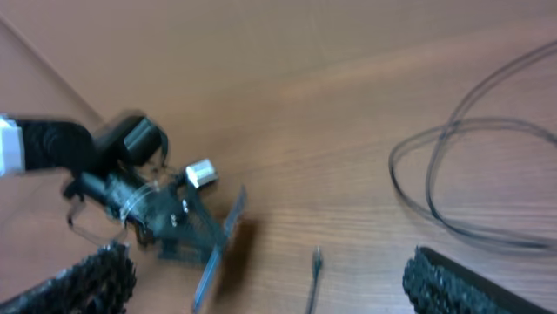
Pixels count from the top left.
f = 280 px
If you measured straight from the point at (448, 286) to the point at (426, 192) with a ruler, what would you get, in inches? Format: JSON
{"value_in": 12.4}
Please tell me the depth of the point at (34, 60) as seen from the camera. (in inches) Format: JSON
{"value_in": 34.4}
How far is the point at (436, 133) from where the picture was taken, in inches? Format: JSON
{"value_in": 16.1}
